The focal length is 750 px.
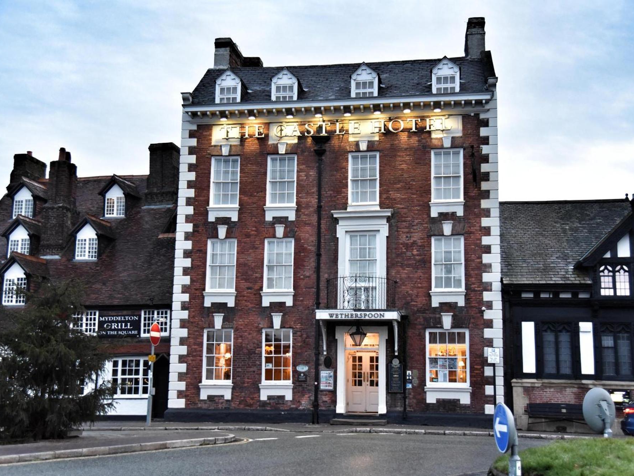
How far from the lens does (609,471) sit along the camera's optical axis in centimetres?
1026

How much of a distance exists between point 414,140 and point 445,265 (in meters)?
4.50

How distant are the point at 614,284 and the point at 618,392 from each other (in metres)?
3.48

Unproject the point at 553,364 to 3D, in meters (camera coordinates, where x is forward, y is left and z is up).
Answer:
(24.49, -7.71, -4.13)

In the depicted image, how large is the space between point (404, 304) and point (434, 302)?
0.99 m

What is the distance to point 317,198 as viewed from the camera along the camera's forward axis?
1035 inches

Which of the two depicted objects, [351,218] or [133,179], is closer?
[351,218]

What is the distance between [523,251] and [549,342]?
3.48 metres

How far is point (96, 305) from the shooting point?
28557 millimetres

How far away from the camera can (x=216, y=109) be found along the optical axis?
88.3 feet

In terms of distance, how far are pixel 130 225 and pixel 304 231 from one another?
9853 millimetres

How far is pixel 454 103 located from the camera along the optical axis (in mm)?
25751

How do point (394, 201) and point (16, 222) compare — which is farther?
point (16, 222)

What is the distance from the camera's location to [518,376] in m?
24.4

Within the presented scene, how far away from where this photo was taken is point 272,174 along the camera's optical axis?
2683 centimetres

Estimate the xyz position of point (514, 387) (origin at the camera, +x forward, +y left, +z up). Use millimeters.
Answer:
(24230, -6376, -4821)

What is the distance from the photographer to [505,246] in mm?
26729

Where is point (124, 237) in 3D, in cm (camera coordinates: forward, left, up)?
(3187, 814, 3)

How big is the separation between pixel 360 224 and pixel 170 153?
35.8 feet

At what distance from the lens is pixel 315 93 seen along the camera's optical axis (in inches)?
1086

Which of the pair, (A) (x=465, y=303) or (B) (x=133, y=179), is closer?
(A) (x=465, y=303)
